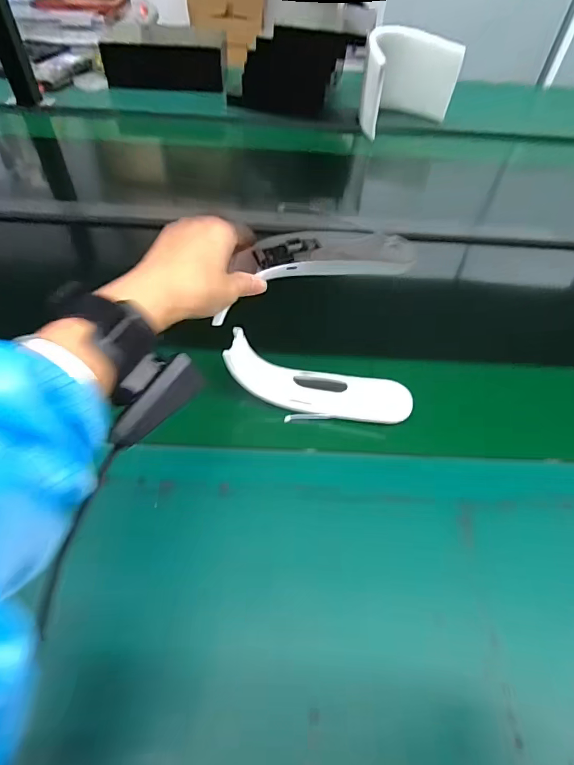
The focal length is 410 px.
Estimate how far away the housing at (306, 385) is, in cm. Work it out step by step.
Edges: (223, 354), (408, 418)
Real size ≈ 20.3 cm
Size in pixels = √((408 - 223)² + (418 - 354)²) = 196 px
Depth = focal length × real size / size in pixels = 410 × 20.3 / 196 = 42.5 cm
